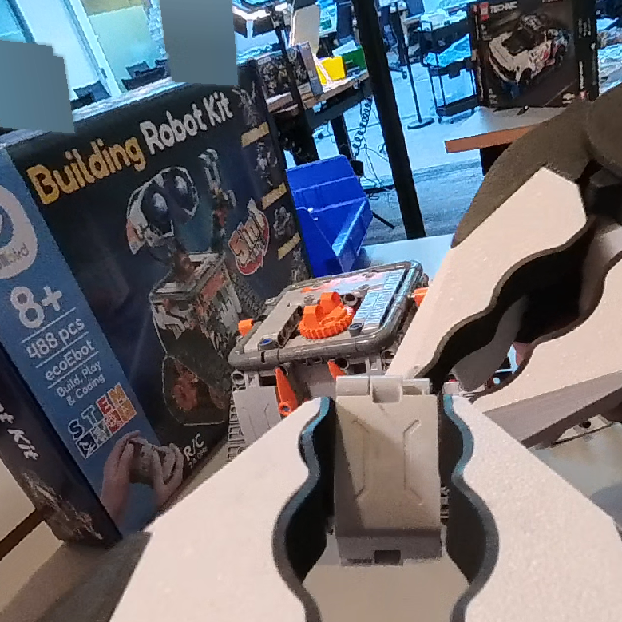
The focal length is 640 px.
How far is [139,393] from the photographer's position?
42.7cm

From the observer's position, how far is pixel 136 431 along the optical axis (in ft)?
1.382

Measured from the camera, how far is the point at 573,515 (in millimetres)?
88

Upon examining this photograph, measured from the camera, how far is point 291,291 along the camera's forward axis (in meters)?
0.391

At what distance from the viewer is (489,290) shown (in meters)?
0.184

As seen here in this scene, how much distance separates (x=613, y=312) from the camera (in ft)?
0.564

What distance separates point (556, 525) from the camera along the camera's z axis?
0.086 metres

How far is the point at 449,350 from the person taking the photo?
18.0cm

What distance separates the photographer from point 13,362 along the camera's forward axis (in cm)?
35.8
